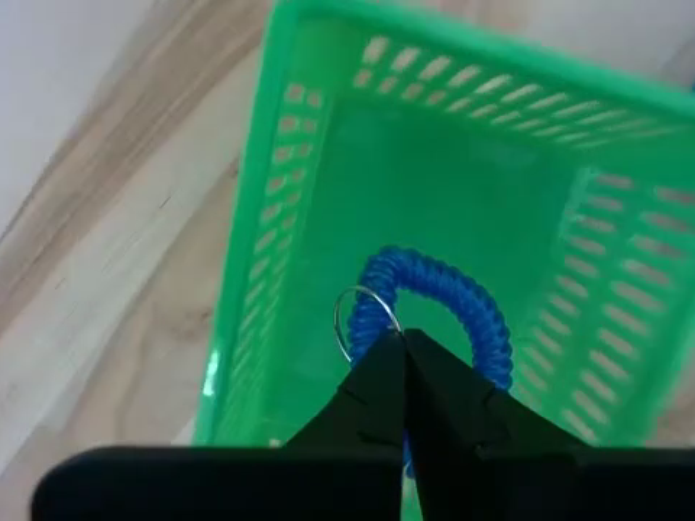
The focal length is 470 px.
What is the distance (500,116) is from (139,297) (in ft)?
0.434

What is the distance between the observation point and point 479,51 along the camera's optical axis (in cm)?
9.7

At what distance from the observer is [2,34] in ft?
0.452

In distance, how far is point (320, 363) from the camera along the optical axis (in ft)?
0.571

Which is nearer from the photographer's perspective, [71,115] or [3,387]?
[71,115]

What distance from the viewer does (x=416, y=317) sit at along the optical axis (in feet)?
0.552

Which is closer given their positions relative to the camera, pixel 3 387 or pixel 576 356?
pixel 576 356

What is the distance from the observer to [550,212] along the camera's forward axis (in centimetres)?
15.8

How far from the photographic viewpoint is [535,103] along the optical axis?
12.0cm

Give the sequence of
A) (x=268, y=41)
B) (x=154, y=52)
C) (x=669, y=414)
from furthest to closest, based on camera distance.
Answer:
(x=669, y=414) > (x=154, y=52) > (x=268, y=41)

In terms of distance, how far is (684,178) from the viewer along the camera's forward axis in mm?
116

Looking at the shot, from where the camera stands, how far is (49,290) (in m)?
0.162

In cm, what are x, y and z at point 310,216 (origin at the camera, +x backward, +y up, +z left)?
(-15.6, 1.5, 1.2)

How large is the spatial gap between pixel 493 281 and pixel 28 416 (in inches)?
7.05

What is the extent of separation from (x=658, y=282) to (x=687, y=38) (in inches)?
3.30

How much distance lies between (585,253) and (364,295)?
8.5 centimetres

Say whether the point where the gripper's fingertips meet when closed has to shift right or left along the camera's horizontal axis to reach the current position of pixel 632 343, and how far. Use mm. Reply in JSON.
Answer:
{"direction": "right", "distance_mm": 66}

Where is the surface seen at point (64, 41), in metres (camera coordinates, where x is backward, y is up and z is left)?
(-0.139, 0.064, 0.083)

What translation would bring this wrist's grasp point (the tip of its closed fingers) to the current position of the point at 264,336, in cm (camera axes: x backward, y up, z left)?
(-4.7, -0.5, 4.1)

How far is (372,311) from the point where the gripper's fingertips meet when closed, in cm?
1.1

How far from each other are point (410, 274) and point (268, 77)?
5.2cm

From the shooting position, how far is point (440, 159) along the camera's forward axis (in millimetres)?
151

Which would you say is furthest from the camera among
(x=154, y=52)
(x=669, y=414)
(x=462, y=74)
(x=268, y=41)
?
(x=669, y=414)

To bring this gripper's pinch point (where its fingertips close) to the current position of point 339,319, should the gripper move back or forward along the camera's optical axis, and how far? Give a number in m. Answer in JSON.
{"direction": "forward", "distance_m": 0.058}

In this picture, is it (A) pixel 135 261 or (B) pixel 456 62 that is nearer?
(B) pixel 456 62

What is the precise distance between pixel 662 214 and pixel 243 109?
0.125m

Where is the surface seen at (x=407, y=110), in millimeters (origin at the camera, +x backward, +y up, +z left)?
(-146, 47, -19)
